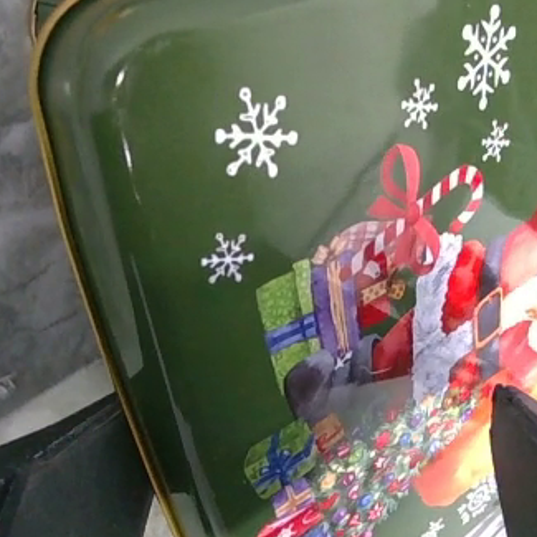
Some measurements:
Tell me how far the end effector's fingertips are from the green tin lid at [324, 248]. About 4.6 cm
